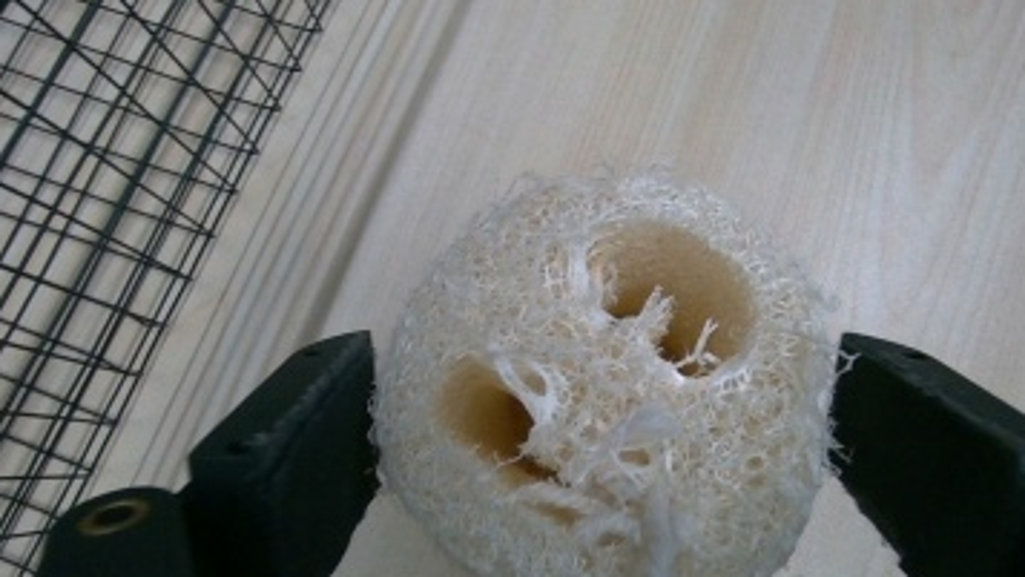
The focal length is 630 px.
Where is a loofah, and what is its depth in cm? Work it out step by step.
Position in the image: (604, 437)
Endpoints: (406, 310), (820, 479)
Size in the image = sqrt((820 - 406)**2 + (479 - 310)**2) = 447 px
Real size ~ 5.9 cm
Distance from the camera = focal length * real size / size in the image = 630 * 5.9 / 447 = 8.3 cm
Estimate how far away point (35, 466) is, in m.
0.15
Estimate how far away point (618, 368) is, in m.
0.08
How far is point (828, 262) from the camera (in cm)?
16.5
